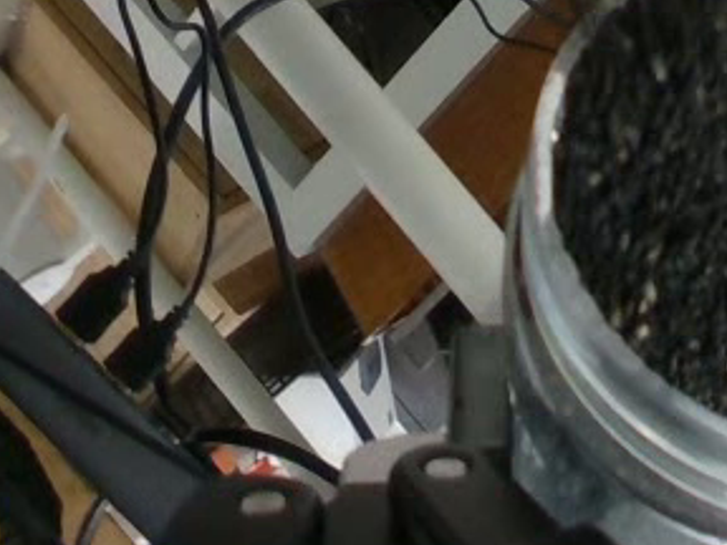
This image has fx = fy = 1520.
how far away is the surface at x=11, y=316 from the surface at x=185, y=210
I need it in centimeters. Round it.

109 cm

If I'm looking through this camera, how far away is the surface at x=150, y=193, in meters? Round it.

0.56 m

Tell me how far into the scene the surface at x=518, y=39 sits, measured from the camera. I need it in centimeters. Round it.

125 cm

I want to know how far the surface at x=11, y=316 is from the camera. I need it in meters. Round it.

0.49 m

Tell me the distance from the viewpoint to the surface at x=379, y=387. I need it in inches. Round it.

63 in

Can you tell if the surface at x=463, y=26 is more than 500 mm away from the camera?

yes

